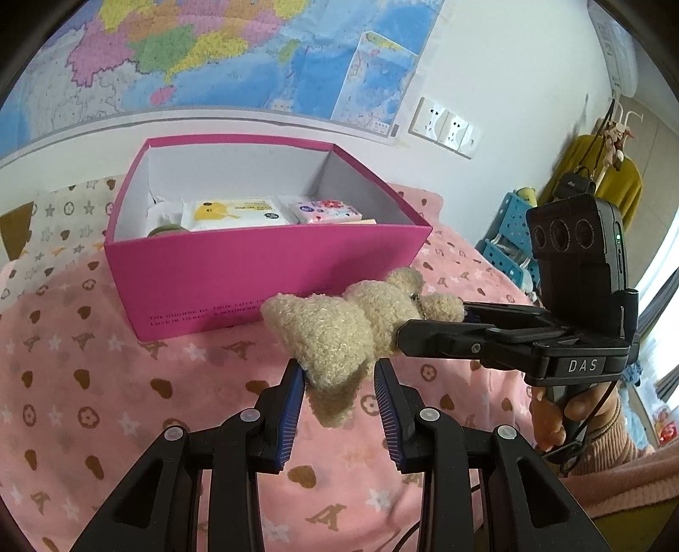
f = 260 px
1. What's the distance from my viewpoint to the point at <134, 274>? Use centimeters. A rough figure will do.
13
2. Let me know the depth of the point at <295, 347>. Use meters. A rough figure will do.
0.11
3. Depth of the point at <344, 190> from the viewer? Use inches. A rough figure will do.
14
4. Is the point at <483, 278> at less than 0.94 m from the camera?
yes
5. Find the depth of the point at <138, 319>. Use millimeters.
155
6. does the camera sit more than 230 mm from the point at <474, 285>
yes
